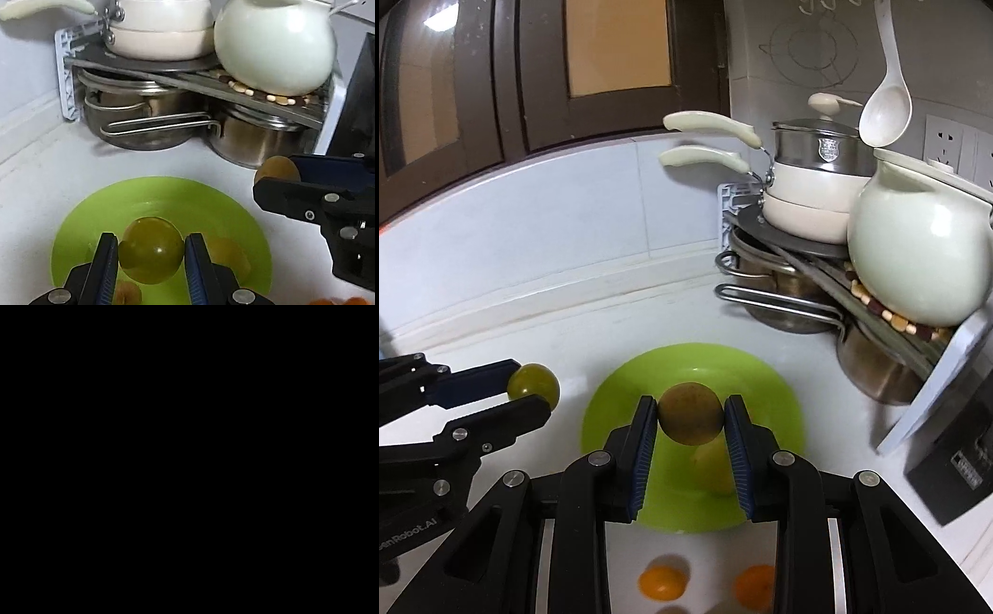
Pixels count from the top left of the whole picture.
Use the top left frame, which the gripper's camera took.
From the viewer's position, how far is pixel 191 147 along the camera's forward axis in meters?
0.46

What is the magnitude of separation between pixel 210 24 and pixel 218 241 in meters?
0.29

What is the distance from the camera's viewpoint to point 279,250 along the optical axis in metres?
0.31

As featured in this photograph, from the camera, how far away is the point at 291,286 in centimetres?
27.4

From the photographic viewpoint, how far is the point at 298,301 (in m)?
0.26

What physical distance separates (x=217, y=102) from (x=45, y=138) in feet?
0.92

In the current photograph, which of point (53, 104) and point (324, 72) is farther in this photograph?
point (53, 104)

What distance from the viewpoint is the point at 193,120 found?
1.371ft

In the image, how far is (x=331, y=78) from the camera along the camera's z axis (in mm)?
311

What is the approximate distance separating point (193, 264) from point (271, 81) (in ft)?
0.86

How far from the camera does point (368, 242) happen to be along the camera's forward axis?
0.08m

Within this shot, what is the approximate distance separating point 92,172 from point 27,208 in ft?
0.34

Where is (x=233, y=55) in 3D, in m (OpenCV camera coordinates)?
(0.054, -0.109, 0.318)

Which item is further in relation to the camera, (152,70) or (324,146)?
(152,70)

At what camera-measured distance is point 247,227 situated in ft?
1.03

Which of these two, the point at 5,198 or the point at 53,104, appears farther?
the point at 53,104

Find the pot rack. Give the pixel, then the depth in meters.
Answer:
(154,75), 0.361 meters

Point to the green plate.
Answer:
[77,224]

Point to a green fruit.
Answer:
(150,255)

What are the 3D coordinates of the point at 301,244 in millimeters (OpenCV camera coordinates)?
(138, 107, 322)
